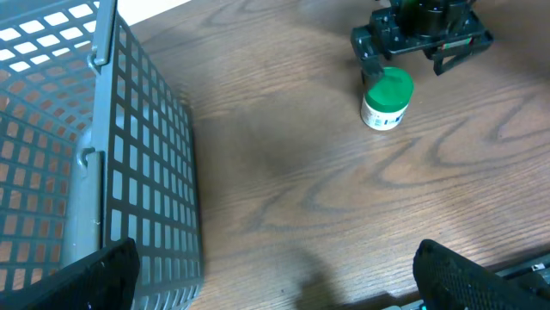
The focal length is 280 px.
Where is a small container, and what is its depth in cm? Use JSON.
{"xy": [387, 99], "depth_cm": 38.2}
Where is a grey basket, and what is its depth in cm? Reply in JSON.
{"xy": [98, 184], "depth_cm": 19.8}
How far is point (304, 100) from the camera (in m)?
0.52
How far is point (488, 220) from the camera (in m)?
0.39
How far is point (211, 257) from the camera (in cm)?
44.2
